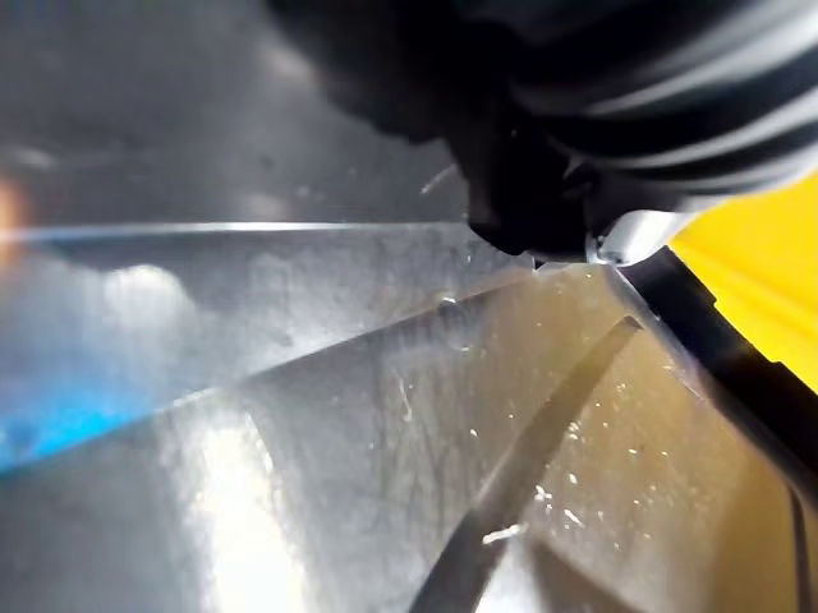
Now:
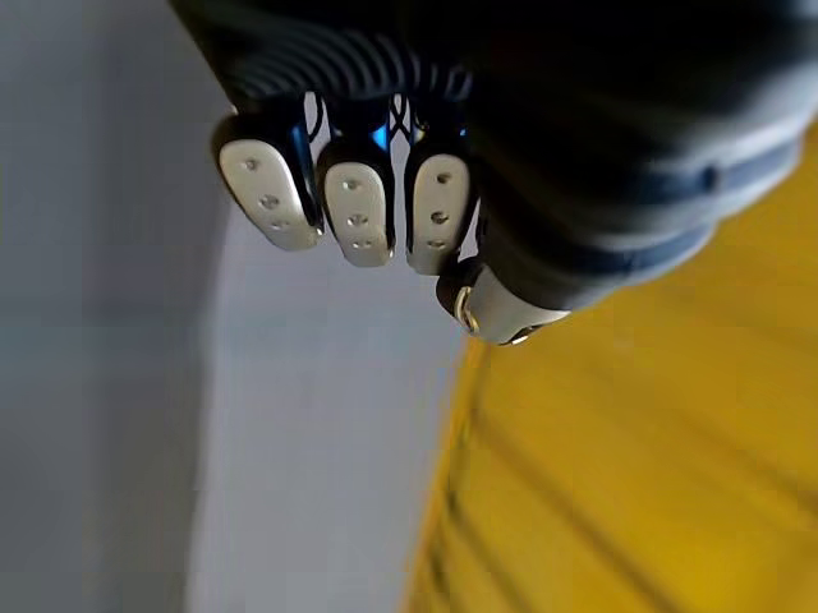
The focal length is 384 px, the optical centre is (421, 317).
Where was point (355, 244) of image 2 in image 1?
moved
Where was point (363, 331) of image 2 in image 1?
hidden
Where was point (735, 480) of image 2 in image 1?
out of view
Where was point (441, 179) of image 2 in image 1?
moved
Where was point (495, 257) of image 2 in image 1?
on the gripper
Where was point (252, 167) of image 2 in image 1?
moved
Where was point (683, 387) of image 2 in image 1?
out of view
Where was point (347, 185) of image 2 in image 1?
moved
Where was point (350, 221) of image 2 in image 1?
moved
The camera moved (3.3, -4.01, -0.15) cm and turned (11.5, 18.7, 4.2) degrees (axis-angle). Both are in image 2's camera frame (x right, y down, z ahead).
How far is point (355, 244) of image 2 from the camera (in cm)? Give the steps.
In image 1: it moved, so can't triangulate
Estimated depth ≈ 10.0 cm
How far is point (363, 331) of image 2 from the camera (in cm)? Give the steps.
In image 1: hidden, so can't triangulate
Estimated depth ≈ 90.2 cm
